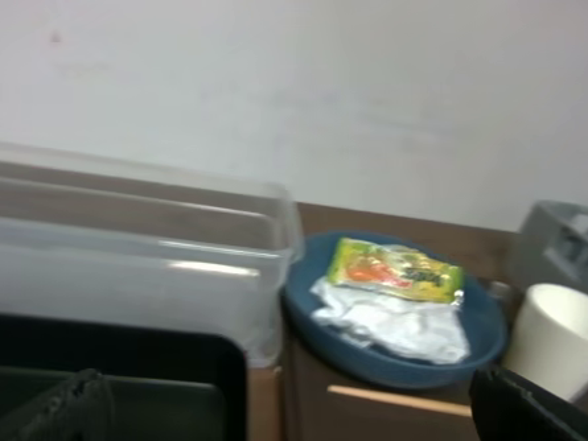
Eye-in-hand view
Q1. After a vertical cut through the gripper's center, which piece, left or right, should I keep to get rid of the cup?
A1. left

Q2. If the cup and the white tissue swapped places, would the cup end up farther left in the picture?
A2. yes

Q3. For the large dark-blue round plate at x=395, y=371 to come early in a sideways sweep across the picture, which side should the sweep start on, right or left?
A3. right

